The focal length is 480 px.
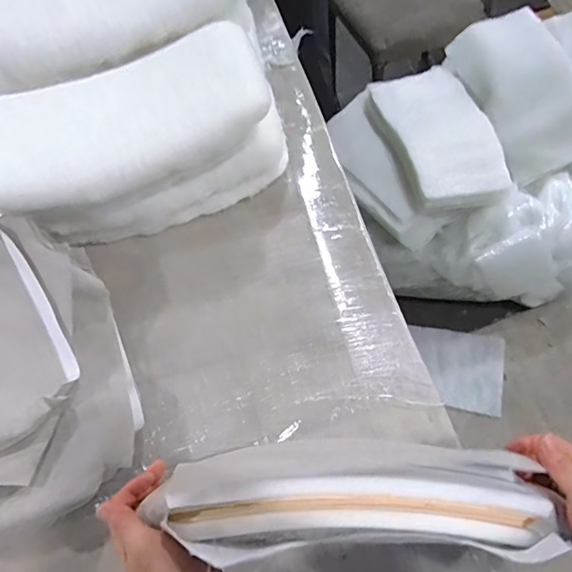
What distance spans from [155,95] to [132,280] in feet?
0.996

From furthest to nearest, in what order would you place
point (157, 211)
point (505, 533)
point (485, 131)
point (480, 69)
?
point (480, 69)
point (485, 131)
point (157, 211)
point (505, 533)

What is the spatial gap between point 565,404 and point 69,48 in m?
1.478

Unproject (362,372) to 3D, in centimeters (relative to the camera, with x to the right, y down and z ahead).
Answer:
(11.7, 13.2, 71.3)

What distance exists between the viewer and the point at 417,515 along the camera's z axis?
1.458 ft

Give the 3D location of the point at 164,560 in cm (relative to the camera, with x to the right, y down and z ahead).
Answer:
(-10.8, 24.8, 43.1)

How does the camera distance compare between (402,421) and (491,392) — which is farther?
(491,392)

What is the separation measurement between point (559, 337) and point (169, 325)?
123.3cm

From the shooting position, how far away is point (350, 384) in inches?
27.74

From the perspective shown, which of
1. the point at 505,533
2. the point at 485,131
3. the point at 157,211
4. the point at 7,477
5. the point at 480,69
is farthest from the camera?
the point at 480,69

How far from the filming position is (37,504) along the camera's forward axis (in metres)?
0.590

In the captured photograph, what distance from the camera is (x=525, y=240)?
1.249m

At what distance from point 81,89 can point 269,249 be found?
0.371 metres

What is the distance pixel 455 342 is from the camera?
1484 millimetres

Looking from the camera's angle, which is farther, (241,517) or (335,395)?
(335,395)

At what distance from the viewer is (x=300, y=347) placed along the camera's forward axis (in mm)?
758

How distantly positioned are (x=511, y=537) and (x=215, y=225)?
2.256 ft

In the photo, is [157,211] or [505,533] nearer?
[505,533]

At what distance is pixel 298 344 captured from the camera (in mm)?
761

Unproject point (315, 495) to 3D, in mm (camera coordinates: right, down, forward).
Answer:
(30, 205, 458)

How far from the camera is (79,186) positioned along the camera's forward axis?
770 mm

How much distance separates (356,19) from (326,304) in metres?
1.257

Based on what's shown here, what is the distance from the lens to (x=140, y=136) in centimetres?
75.4
